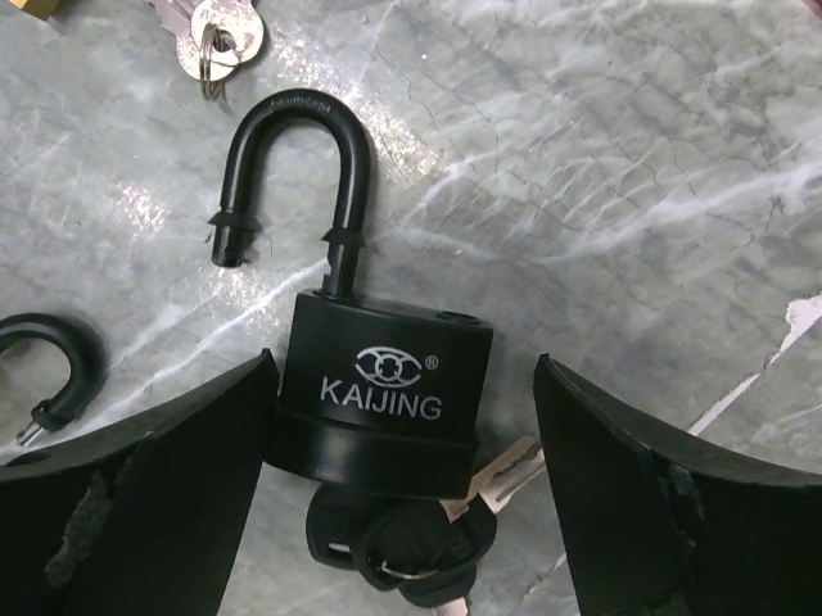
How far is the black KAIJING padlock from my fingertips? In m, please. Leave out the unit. 0.022
